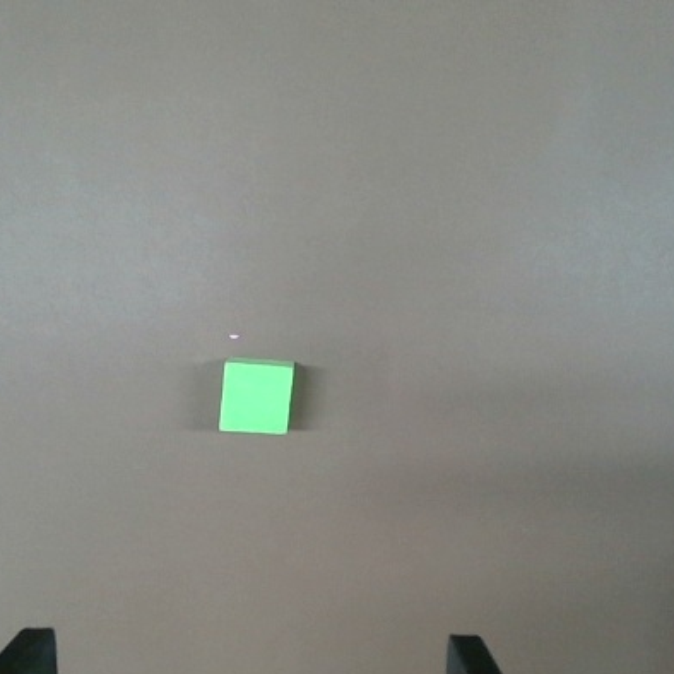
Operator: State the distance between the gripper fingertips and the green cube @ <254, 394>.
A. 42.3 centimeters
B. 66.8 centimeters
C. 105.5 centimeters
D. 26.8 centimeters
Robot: A
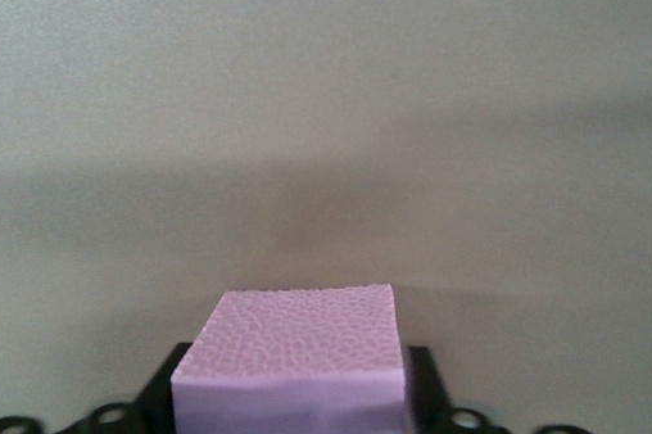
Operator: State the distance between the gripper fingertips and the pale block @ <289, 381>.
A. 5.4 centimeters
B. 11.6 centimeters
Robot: A
